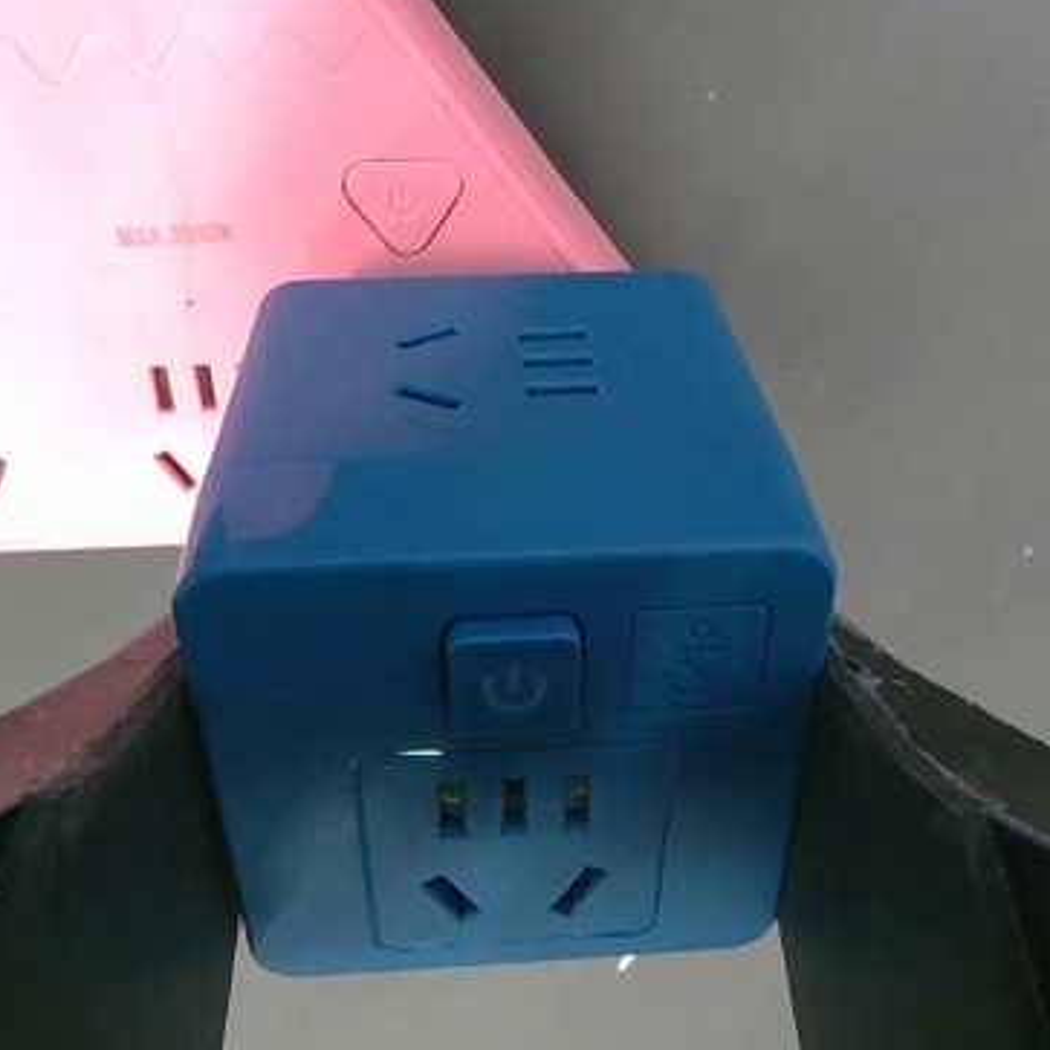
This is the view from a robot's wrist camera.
Project the centers of the blue socket adapter seen at x=504, y=600 and the pink triangular power strip seen at x=163, y=94 onto the image's horizontal axis. Which end of the resulting interval, left or right, comes from the pink triangular power strip seen at x=163, y=94?
left
If I tell you to grab whichever is farther right in the image, which do you take, the blue socket adapter seen at x=504, y=600 or the pink triangular power strip seen at x=163, y=94?
the blue socket adapter
If each object's y is its pixel distance from the top edge of the image, which is nearer zero, the blue socket adapter seen at x=504, y=600 or the pink triangular power strip seen at x=163, y=94?
the pink triangular power strip
Pulled directly away from the camera, would the pink triangular power strip seen at x=163, y=94 lead the way ahead of the blue socket adapter seen at x=504, y=600?
yes
